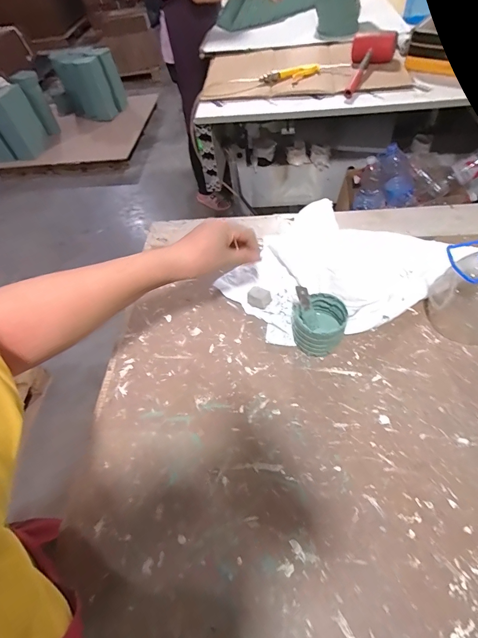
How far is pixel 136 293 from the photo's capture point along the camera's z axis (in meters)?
0.364

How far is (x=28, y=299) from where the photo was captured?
0.302 meters

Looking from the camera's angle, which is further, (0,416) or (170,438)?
(170,438)

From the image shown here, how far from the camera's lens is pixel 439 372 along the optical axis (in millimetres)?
414

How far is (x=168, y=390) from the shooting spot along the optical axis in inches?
17.23

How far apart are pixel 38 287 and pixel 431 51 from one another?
1277 mm

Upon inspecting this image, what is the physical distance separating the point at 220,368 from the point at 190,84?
1.762m

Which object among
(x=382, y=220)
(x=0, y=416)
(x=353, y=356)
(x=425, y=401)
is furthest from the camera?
(x=382, y=220)

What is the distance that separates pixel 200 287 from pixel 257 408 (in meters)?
0.225

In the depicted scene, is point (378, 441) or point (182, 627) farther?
point (378, 441)

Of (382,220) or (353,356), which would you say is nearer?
(353,356)

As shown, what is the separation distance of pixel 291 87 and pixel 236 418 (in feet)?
3.417

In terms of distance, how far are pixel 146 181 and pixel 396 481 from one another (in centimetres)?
258.7

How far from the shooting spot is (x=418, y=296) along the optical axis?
0.467 m

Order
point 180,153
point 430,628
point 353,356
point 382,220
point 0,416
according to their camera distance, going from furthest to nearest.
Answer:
point 180,153 → point 382,220 → point 353,356 → point 430,628 → point 0,416

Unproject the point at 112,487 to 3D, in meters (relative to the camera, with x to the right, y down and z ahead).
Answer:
(-0.145, 0.193, 0.374)

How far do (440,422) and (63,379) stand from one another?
5.086 feet

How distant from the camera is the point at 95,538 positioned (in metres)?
0.347

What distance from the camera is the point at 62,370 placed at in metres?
1.536

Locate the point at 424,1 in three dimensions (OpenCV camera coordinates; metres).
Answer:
(0.674, -1.153, 1.185)

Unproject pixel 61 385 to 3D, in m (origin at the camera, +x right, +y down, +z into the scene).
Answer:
(-0.820, 0.305, 1.504)

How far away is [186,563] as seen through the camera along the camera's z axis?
0.327 m

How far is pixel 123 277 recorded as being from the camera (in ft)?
1.117
